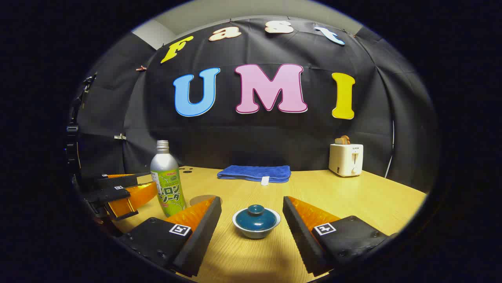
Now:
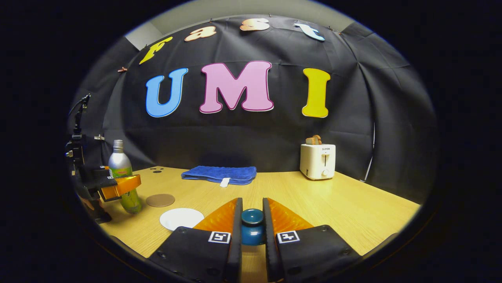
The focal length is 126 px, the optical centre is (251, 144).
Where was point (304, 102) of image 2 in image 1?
[333, 105]
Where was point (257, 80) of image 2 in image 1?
[291, 83]
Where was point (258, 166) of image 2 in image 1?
[291, 165]
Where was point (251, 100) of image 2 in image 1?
[286, 101]
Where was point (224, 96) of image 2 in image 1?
[260, 97]
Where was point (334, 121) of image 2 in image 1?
[359, 122]
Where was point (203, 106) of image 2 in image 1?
[239, 106]
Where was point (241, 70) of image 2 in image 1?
[275, 72]
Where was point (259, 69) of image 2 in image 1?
[292, 72]
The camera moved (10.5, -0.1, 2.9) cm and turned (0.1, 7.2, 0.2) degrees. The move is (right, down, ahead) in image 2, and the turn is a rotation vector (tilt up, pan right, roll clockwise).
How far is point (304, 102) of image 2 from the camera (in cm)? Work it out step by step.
In image 1: (333, 105)
Lens distortion: too large to triangulate
Depth ≈ 57.3 cm
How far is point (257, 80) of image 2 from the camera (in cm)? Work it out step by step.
In image 1: (291, 83)
Lens distortion: too large to triangulate
Depth ≈ 55.5 cm
